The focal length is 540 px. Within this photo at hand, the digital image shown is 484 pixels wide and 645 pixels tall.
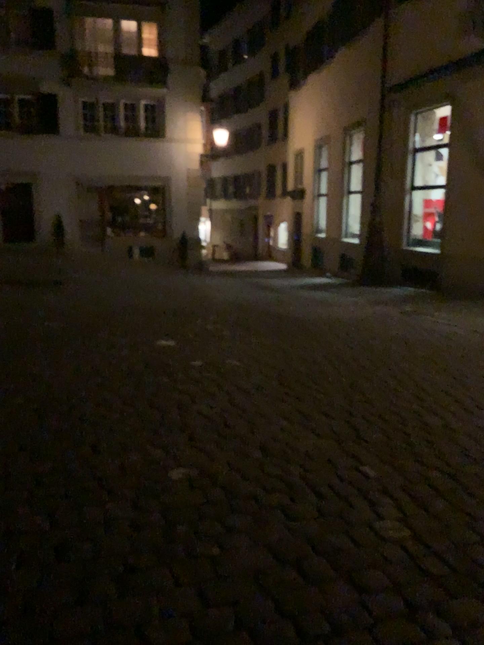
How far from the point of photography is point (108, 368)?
15.3ft

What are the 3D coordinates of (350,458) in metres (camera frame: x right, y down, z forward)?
(0.62, 0.81, 3.06)

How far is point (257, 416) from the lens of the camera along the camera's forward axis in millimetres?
3695

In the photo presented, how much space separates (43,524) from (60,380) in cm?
207

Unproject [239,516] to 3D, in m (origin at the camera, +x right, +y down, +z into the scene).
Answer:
(-0.01, 0.90, 2.43)

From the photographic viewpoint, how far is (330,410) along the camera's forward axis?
384cm

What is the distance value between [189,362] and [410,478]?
8.20ft

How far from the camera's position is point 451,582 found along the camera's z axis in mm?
2039

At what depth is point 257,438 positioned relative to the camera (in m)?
3.31

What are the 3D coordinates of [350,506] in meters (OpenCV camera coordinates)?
(0.52, 0.90, 2.56)

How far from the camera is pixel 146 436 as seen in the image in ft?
10.8

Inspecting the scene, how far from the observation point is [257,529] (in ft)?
7.67

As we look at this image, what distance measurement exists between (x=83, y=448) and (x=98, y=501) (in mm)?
608

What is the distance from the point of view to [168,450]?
308 cm

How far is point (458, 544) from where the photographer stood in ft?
7.51
